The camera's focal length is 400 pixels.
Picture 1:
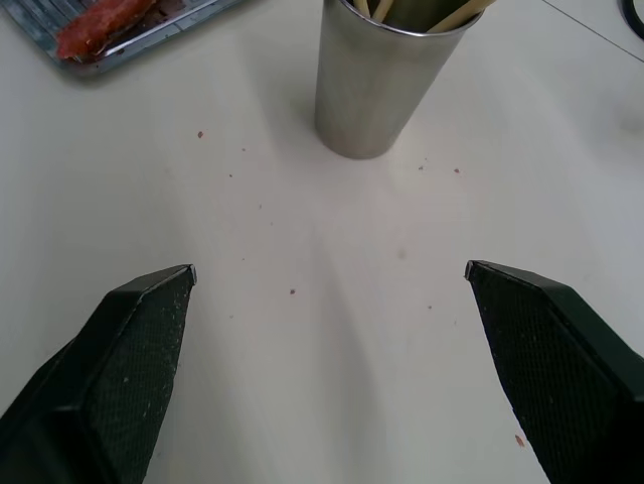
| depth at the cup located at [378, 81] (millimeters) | 172 |
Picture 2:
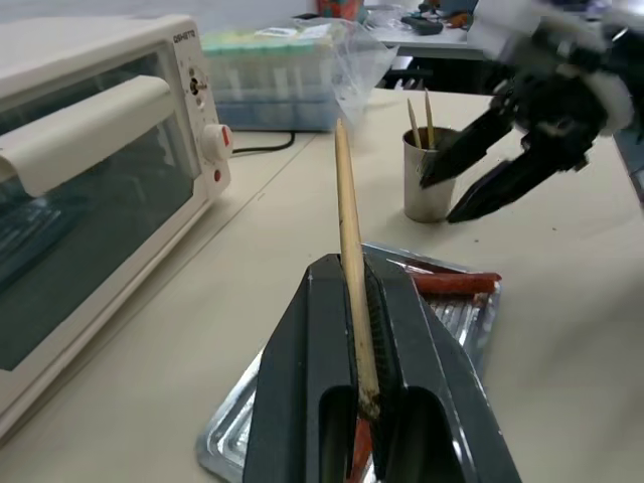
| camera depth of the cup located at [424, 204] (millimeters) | 396 |
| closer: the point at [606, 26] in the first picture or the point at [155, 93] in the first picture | point at [155, 93] in the first picture |
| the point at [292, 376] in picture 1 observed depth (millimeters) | 173 |
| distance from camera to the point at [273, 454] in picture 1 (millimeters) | 160 |
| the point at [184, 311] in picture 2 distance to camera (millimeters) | 334 |
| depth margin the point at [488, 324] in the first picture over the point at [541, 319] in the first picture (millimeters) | 21 |
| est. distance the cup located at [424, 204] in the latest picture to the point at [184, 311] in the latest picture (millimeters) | 245 |
